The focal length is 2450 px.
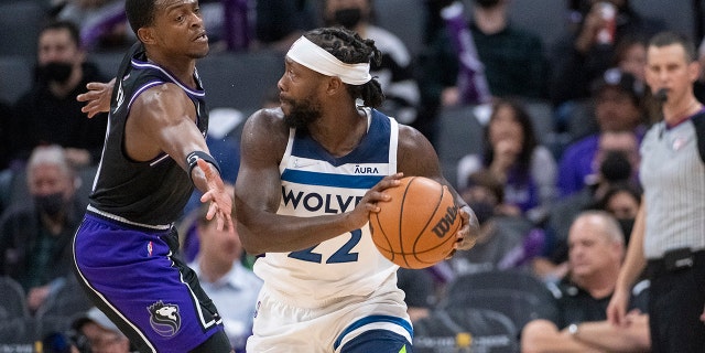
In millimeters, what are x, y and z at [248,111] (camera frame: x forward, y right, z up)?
(23281, -990, 613)

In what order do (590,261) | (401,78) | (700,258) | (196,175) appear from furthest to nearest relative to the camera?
(401,78), (590,261), (700,258), (196,175)

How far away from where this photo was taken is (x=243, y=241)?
11094mm

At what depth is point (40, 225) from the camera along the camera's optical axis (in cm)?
2100

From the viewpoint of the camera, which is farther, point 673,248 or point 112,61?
point 112,61

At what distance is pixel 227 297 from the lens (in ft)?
60.3

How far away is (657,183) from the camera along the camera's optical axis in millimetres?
15086

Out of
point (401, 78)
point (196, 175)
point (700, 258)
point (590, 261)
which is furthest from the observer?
point (401, 78)

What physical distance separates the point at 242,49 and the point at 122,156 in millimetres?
14005

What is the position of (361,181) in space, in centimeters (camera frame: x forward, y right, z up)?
(1157, 4, -2)

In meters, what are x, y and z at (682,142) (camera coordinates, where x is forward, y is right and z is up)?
(14.93, 2.01, 0.20)

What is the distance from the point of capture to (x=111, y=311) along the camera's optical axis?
1134 centimetres

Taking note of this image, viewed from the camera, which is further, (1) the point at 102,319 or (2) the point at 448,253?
(1) the point at 102,319

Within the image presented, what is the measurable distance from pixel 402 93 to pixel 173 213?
11.4 meters

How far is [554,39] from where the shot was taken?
24.7 m

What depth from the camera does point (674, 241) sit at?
14812 mm

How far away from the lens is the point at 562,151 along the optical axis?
74.7 ft

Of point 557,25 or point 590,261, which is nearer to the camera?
point 590,261

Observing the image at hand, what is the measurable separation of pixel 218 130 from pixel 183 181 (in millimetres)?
10908

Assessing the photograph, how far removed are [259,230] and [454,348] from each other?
6796 mm

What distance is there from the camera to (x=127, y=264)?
11102 mm

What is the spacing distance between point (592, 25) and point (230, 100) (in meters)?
3.73

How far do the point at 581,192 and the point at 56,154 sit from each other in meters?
4.54
